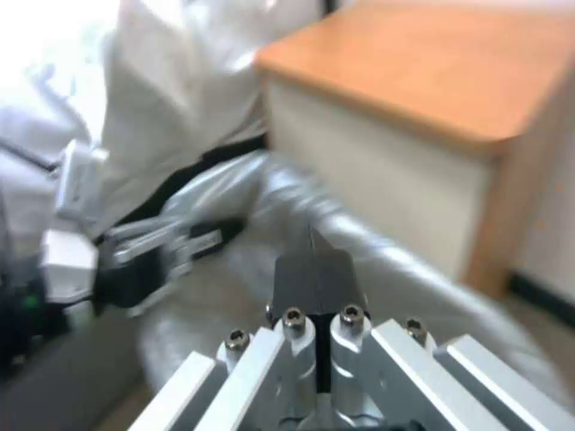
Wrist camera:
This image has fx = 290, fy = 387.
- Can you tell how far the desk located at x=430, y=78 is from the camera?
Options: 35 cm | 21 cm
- 35 cm
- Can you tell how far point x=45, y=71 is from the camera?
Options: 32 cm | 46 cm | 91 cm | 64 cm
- 32 cm
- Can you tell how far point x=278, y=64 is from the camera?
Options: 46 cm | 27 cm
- 46 cm
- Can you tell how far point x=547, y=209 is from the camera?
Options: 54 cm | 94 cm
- 54 cm
